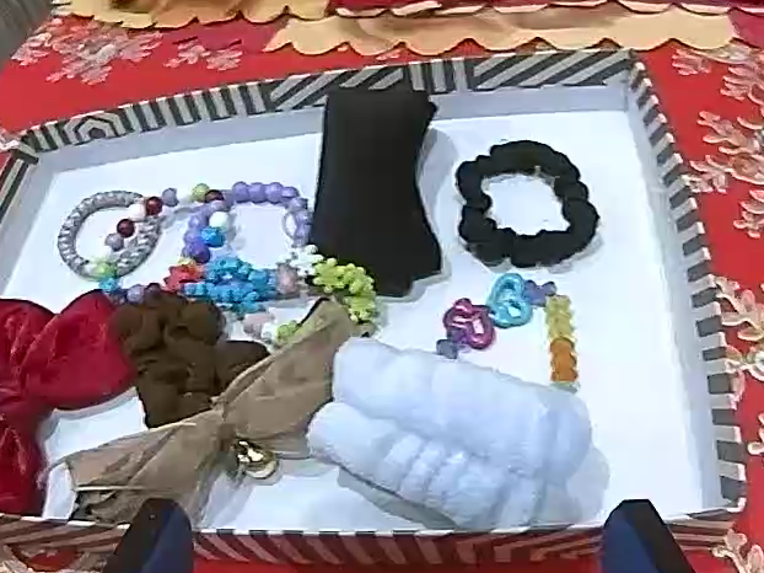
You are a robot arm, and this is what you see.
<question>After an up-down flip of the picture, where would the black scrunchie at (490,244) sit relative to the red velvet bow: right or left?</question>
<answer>Right.</answer>
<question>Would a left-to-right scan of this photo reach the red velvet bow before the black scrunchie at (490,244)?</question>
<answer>Yes.</answer>
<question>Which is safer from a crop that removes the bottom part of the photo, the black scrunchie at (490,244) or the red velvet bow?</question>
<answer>The black scrunchie.</answer>
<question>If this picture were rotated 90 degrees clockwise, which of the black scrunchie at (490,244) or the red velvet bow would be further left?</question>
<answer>The red velvet bow.</answer>
